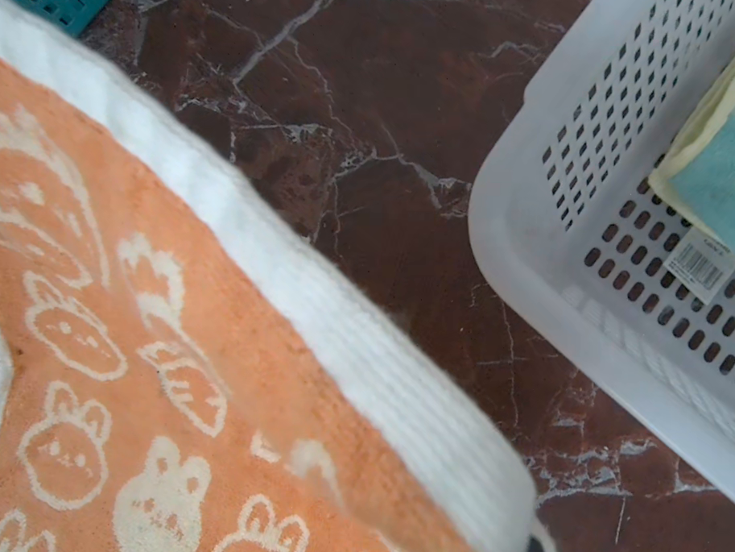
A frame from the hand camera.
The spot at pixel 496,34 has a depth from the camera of 31.4 centimeters.
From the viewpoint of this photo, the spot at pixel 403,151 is 32.0 centimeters away.
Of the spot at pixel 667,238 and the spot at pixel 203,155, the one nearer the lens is the spot at pixel 203,155.
